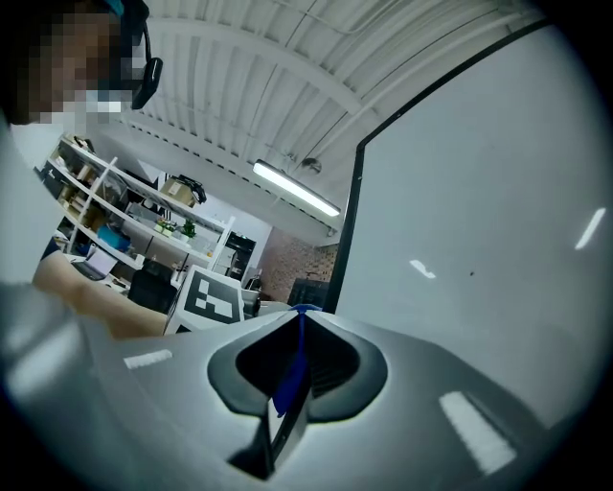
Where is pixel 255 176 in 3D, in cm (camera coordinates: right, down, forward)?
(-71.2, -102.5, 203.2)

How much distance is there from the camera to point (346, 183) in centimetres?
178.0

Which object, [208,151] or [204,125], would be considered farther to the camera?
[208,151]

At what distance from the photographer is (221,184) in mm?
2201

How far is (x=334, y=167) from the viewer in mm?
1621

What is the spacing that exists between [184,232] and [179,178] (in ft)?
2.329

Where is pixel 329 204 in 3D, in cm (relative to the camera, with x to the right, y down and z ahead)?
(32.3, -45.8, 162.7)

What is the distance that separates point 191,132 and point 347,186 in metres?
2.463

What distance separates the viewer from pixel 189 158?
6.256 feet

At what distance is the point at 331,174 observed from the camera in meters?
1.723

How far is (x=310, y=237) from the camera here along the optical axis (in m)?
2.867

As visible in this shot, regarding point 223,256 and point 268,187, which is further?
point 223,256

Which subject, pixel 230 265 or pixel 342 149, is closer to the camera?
pixel 342 149

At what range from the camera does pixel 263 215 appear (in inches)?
99.29

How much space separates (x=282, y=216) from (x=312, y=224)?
2.067ft

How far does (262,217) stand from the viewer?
2.556m

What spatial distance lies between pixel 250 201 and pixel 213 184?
2.377 feet

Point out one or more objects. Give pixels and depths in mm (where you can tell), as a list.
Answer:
- whiteboard (479, 306)
- thin blue strip (290, 370)
- long light tube (300, 188): 1492 mm
